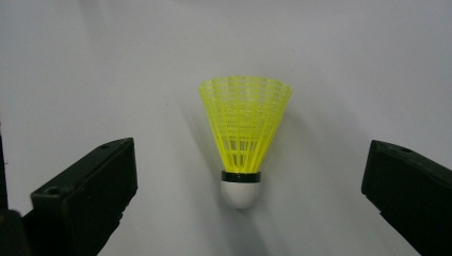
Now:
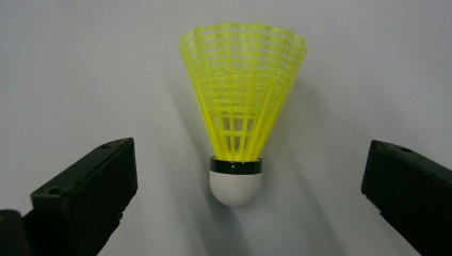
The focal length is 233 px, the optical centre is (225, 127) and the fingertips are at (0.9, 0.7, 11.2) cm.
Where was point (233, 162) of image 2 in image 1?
[239, 174]
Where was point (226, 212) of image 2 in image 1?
[233, 214]
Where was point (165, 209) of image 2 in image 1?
[184, 213]
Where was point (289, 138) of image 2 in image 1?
[281, 156]
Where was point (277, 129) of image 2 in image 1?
[272, 149]
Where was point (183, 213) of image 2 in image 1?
[199, 216]
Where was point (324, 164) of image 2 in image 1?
[310, 176]
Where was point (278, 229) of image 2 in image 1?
[275, 227]
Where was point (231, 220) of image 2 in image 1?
[237, 220]
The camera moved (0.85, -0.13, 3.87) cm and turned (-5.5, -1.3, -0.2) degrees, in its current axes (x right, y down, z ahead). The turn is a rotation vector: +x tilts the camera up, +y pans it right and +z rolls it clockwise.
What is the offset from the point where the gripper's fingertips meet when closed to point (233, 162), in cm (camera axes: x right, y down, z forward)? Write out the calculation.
Same point in image 1: (239, 174)
Lens distortion: small
Without the rotation = (239, 174) rotated by (5.5, 1.3, 0.2) degrees = (244, 151)
Parallax in x = 244 - 233 = 11 px
Pixels from centre = 244 - 225 = 19 px
Depth = (focal length * move right - pixels from centre * move ahead) / parallax = (233 * 0.85 - 19 * 3.87) / 11 = (198.05 - 73.53) / 11 = 124.52 / 11 = 11.3 cm
Right of the camera = (x - centre x) * depth / focal length = (233 - 225) * 11.3 / 233 = 0.4 cm
Down from the camera = (y - centre y) * depth / focal length = (162 - 127) * 11.3 / 233 = 1.7 cm
Offset = (right, down, depth) - fingertips = (0.4, 1.7, 11.3) - (0.9, 0.7, 11.2) = (-0.5, 1.0, 0.1) cm
Would the fingertips close on that exact spot? maybe
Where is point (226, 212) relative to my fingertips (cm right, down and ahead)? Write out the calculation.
Same point in image 1: (233, 214)
Lens distortion: small
Without the rotation = (233, 214) rotated by (5.5, 1.3, 0.2) degrees = (238, 189)
Parallax in y = 189 - 212 = -23 px
Pixels from centre = 189 - 127 = 62 px
Depth = (focal length * move down - pixels from centre * move ahead) / parallax = (233 * (-0.13) - 62 * 3.87) / (-23) = (-30.29 - 239.94) / (-23) = -270.23 / (-23) = 11.7 cm
Right of the camera = (x - centre x) * depth / focal length = (226 - 225) * 11.7 / 233 = 0.1 cm
Down from the camera = (y - centre y) * depth / focal length = (212 - 127) * 11.7 / 233 = 4.3 cm
Offset = (right, down, depth) - fingertips = (0.1, 4.3, 11.7) - (0.9, 0.7, 11.2) = (-0.8, 3.6, 0.5) cm
Would the fingertips close on that exact spot? no
